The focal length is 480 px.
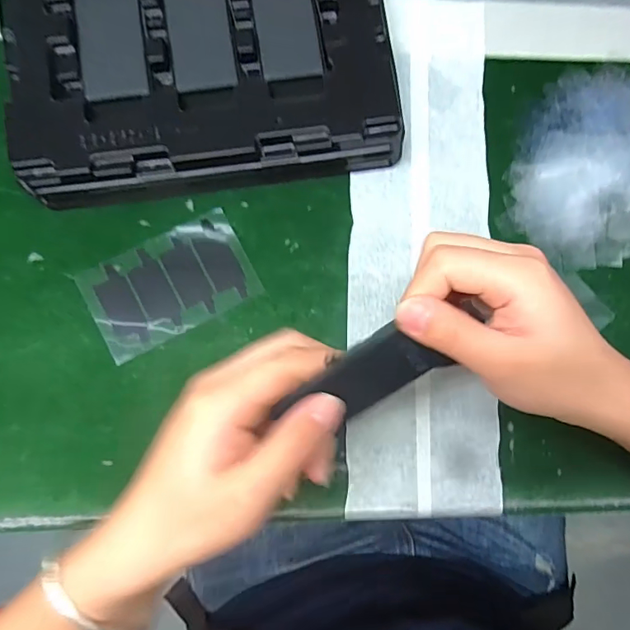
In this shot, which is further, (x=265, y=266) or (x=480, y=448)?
(x=265, y=266)

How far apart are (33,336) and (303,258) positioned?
6.56 inches

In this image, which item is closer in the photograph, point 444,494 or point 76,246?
point 444,494

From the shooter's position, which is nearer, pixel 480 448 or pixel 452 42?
pixel 480 448

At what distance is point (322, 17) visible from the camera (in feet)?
1.042

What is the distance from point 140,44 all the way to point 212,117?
6.6 centimetres

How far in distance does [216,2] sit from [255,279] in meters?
0.169

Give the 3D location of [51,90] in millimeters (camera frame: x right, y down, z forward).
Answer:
(-143, -124, 318)

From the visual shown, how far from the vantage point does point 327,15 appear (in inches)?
12.52

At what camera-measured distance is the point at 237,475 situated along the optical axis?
7.66 inches

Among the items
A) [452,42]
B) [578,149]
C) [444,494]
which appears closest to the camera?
[444,494]

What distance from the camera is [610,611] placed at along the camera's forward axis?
977mm

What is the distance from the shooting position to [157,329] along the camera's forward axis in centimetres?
31.1

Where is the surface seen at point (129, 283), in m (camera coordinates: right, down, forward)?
(-0.107, -0.017, 0.320)

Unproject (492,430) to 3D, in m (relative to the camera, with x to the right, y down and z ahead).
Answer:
(0.109, 0.071, 0.274)

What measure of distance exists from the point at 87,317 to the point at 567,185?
31.0 cm

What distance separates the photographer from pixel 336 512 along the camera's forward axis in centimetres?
27.7

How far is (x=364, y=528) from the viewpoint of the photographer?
474 millimetres

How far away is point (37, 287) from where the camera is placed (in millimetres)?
328

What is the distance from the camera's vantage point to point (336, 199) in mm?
317

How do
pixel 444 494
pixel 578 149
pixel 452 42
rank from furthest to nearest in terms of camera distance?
pixel 452 42
pixel 578 149
pixel 444 494

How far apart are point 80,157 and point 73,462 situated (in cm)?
17.2

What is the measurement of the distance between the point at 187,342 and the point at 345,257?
0.355 ft
